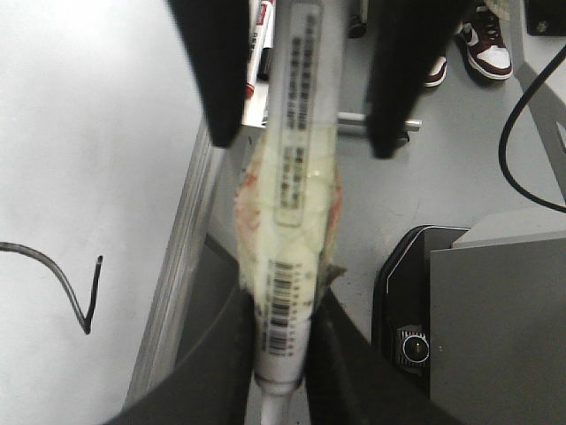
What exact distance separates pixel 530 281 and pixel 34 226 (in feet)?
1.902

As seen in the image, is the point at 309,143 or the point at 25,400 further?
the point at 25,400

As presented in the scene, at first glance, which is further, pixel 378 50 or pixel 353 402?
pixel 378 50

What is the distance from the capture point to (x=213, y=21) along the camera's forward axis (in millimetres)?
79

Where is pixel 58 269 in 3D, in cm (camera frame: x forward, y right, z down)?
(19.1, -9.8, 3.2)

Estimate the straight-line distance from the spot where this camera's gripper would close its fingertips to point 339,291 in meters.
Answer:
0.959

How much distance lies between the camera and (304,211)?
0.091m

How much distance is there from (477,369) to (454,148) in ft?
2.230

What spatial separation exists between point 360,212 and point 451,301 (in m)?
0.414

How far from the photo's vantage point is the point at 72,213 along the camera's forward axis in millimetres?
198

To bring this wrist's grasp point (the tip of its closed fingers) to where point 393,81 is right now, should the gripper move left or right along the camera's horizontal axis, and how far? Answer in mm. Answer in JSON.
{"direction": "right", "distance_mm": 22}

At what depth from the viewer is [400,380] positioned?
7.3cm

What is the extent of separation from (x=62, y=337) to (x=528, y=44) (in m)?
0.387

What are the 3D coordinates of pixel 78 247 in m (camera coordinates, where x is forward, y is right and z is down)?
(0.199, -0.093, 0.024)

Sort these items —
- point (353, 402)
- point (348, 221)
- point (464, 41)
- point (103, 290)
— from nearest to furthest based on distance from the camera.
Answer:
point (353, 402), point (103, 290), point (348, 221), point (464, 41)

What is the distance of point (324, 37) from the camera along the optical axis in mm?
80

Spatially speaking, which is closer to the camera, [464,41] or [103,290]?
[103,290]

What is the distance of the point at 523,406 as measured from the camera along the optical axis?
54.4cm

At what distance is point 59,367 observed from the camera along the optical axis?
18.8cm

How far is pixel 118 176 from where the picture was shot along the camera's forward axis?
0.216 meters

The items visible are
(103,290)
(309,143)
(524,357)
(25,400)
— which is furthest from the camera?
(524,357)

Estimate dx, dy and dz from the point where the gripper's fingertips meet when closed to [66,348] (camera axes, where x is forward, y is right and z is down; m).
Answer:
(0.075, -0.094, 0.034)

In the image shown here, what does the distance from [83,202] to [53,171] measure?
0.73 inches

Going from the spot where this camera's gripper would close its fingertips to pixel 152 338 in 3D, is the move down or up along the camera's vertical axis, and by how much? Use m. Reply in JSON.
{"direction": "down", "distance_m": 0.039}

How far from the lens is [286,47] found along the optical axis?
8.2 centimetres

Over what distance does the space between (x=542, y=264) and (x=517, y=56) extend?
0.988 ft

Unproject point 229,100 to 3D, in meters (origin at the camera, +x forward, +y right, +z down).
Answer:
(0.093, -0.011, -0.020)
